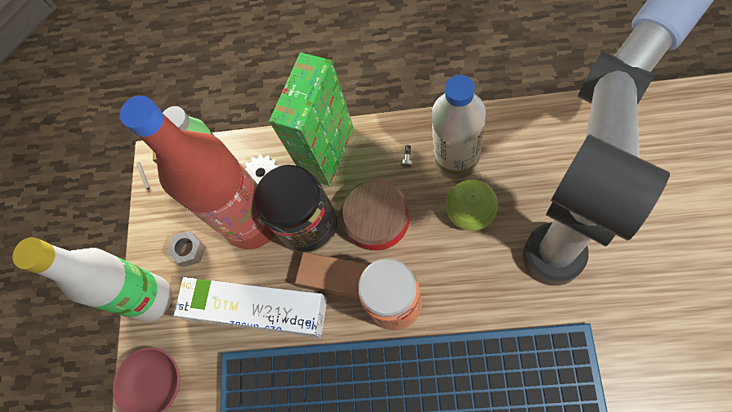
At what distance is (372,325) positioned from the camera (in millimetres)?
691

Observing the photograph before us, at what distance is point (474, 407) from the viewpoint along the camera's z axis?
633mm

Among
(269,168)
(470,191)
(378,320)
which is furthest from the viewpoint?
(269,168)

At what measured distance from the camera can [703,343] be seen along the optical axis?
63.7cm

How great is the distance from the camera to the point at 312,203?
63.0cm

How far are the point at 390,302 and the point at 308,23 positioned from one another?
1.347 m

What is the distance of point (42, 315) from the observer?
1.543 metres

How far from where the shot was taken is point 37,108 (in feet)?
5.826

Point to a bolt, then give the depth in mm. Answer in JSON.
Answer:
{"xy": [407, 158], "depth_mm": 746}

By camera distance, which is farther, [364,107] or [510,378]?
[364,107]

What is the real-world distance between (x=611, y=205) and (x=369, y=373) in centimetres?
37.7

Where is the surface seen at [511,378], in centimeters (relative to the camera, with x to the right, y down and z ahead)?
(16.1, 19.1, 63.5)

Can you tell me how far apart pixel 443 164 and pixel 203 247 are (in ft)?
1.076

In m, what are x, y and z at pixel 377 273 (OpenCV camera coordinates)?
(0.012, 0.071, 0.604)

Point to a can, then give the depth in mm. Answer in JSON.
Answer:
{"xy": [375, 215], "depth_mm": 700}

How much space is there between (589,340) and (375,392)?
0.248 meters

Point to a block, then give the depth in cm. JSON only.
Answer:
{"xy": [329, 275], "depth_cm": 69.1}

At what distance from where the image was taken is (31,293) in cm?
157.0

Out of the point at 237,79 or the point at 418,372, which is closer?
the point at 418,372

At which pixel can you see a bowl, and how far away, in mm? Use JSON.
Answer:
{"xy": [146, 382], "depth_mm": 700}

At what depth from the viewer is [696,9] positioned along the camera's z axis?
0.593 m
